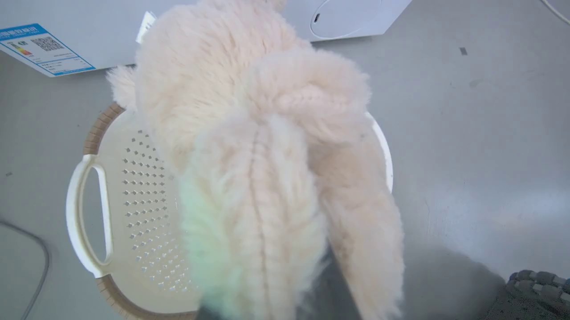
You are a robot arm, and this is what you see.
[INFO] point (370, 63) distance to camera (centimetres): 45.4
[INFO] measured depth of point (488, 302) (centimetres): 39.4
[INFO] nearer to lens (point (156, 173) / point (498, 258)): point (156, 173)
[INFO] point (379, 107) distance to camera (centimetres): 43.9
